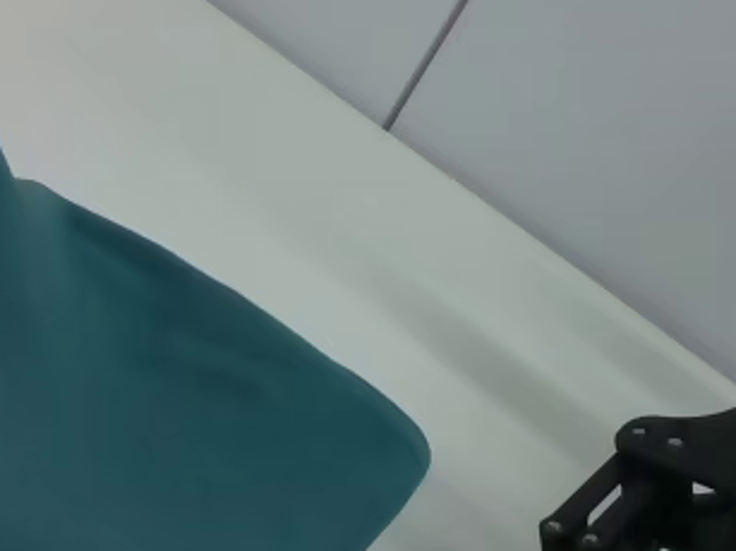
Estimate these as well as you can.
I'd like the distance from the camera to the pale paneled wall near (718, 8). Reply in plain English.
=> The camera is separated from the pale paneled wall near (718, 8) by 75.7 cm.
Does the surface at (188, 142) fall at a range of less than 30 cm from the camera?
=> no
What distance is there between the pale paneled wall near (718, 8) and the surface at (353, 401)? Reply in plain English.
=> The pale paneled wall near (718, 8) and the surface at (353, 401) sit about 37.1 cm from each other.
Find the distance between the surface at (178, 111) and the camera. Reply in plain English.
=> The surface at (178, 111) is at a depth of 66.9 cm.
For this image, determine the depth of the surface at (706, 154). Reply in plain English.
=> From where the picture was taken, the surface at (706, 154) is about 77.5 cm away.
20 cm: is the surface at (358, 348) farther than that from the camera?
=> yes
